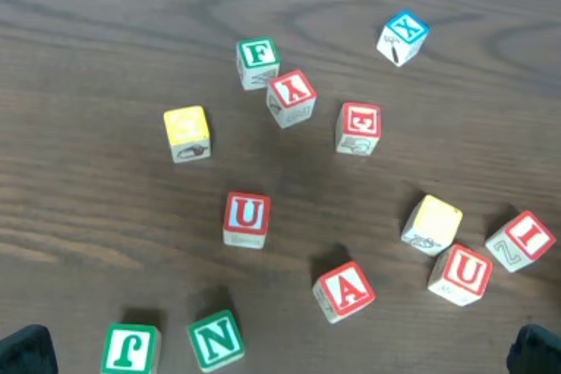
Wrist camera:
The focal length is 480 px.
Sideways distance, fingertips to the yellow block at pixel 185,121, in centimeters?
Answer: left by 7.1 cm
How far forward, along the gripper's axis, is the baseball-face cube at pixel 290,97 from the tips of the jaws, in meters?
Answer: approximately 0.302 m
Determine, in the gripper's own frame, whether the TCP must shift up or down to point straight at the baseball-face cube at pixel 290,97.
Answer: down
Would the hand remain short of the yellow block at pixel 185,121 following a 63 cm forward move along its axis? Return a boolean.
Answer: false
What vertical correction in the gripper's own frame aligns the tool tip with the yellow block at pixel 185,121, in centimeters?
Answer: down by 4.3 cm
